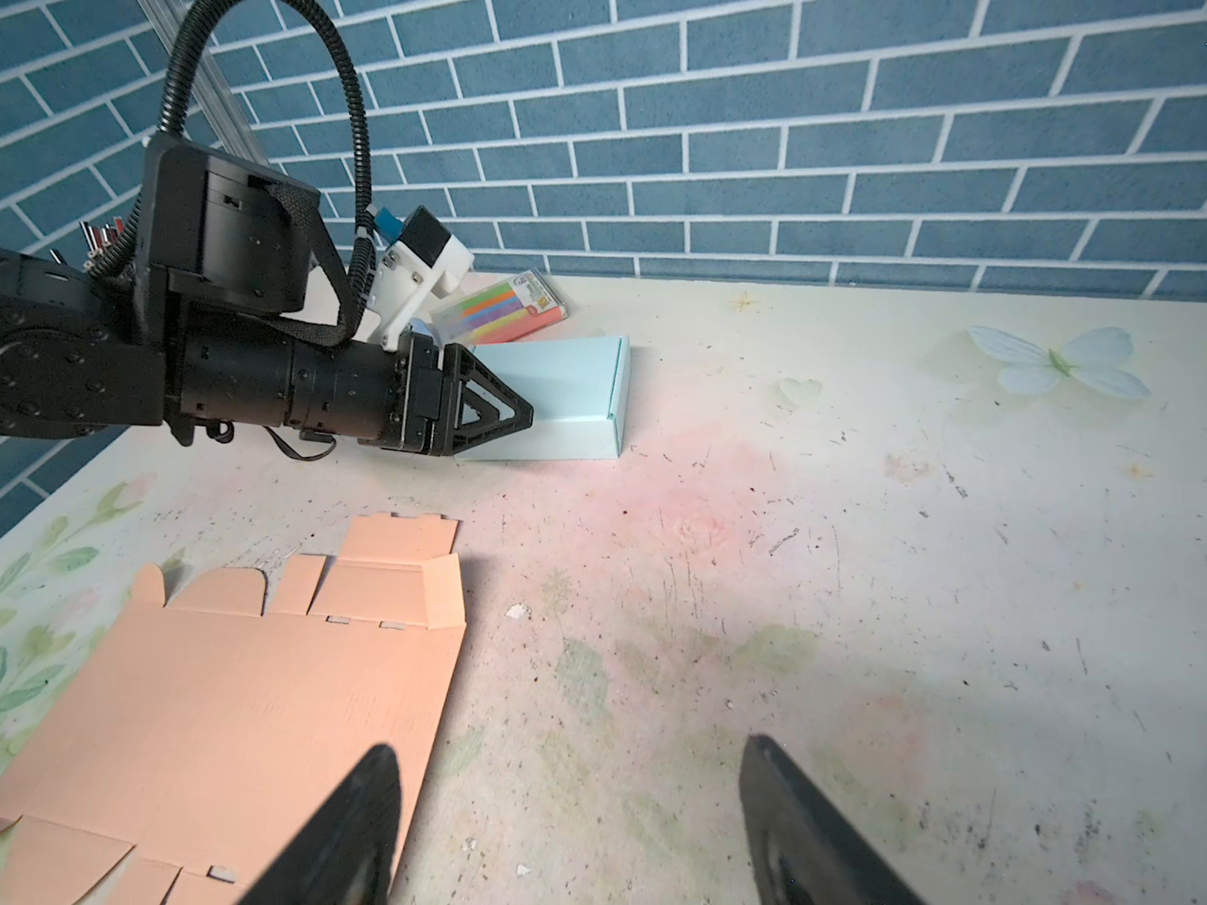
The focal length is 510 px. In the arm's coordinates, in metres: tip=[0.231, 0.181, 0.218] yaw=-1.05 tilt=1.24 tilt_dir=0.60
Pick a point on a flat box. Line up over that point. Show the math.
Flat box: pixel (234, 706)
Spot straight below the gripper: (655, 904)
Error right in the image ≈ -0.275 m
Error up in the image ≈ 0.108 m
Image right, in the arm's axes = (cos(yaw), sin(yaw)) = (cos(-1.05), sin(-1.05)) = (0.498, -0.867)
Image up, in the arm's axes = (-sin(yaw), cos(yaw)) = (0.867, 0.498)
Move = error right × image right + error up × image up = -0.275 × (0.498, -0.867) + 0.108 × (0.867, 0.498) = (-0.043, 0.292) m
Target = tip + move = (0.231, 0.181) + (-0.043, 0.292) = (0.188, 0.473) m
Distance to move = √((-0.043)² + 0.292²) = 0.295 m
Lined up before moving (within 0.02 m)? 0.295 ≥ 0.02, so no
